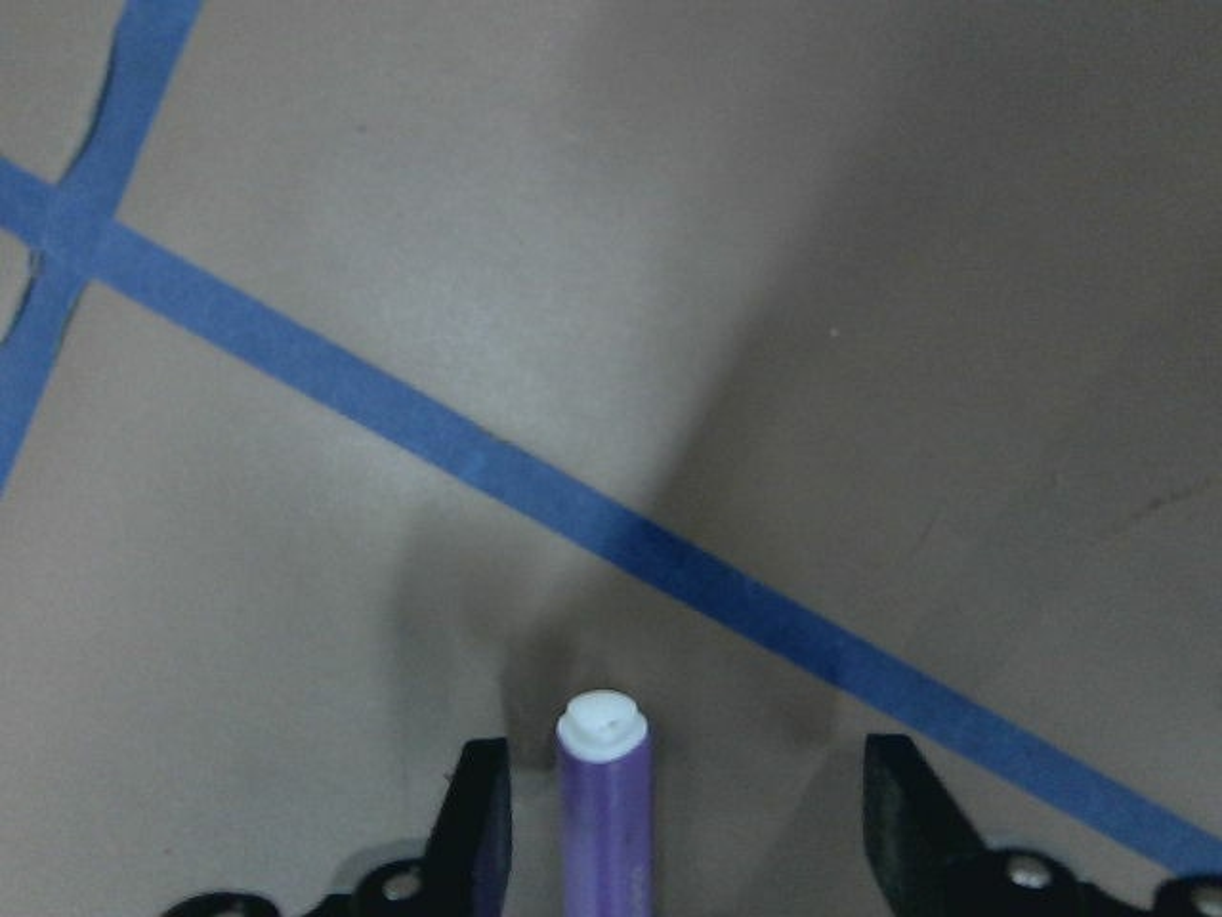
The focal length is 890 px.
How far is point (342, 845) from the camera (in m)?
0.166
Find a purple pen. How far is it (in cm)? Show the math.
Position in the image: (600, 730)
Opposite edges: (564, 805), (652, 802)
Span in the image = sqrt((652 - 564)^2 + (805 - 802)^2) = 88 px
Real span: about 1.5 cm
Depth = focal length * real span / span in the image = 890 * 1.5 / 88 = 15.2 cm
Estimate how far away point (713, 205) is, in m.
0.134
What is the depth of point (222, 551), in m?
0.151
